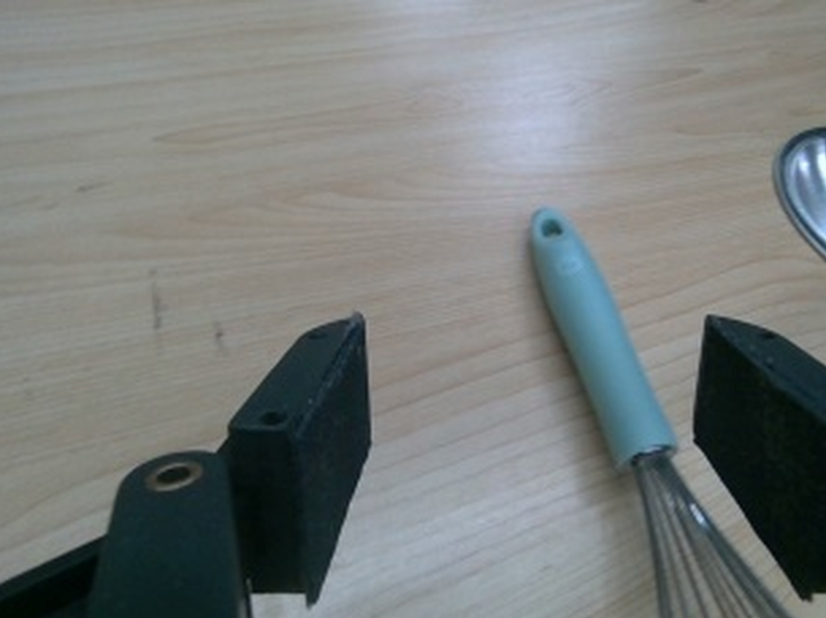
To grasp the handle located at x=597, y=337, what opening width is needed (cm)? 2.4 centimeters wide.
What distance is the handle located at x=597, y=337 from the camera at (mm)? 219 millimeters, roughly.
